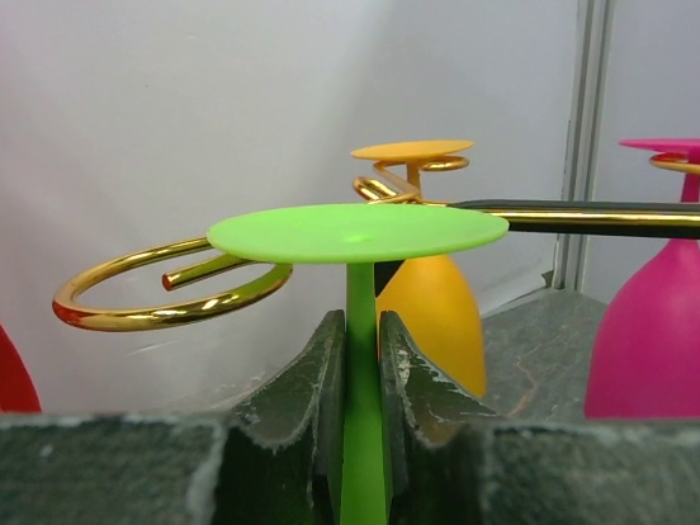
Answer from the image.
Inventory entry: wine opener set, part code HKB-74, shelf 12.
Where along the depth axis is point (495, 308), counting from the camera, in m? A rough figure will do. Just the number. 0.67
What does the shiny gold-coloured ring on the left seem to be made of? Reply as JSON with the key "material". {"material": "metal"}
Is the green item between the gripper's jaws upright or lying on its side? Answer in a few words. Upright
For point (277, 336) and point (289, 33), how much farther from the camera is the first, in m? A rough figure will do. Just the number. 0.09
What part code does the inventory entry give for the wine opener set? The part code given is HKB-74.
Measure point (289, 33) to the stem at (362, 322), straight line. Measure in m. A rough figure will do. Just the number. 0.39
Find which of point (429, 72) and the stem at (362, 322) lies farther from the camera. point (429, 72)
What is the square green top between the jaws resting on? The green top is round rather than square, and it sits on a green stem.
